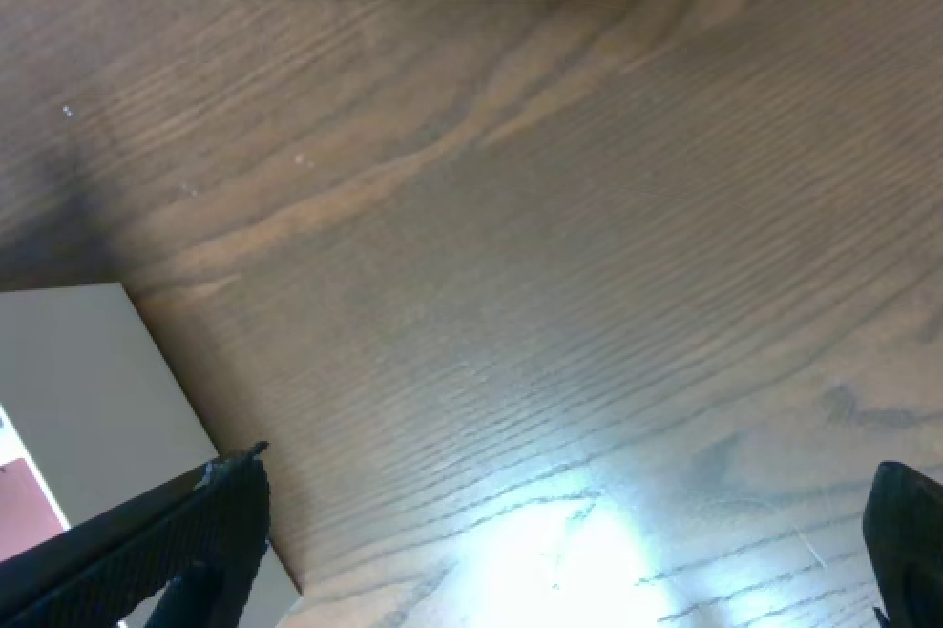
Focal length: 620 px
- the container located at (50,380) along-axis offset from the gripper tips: 14 cm
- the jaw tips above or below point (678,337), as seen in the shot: below
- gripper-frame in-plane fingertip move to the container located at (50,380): left: 21 cm and down: 7 cm
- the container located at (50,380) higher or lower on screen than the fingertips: higher
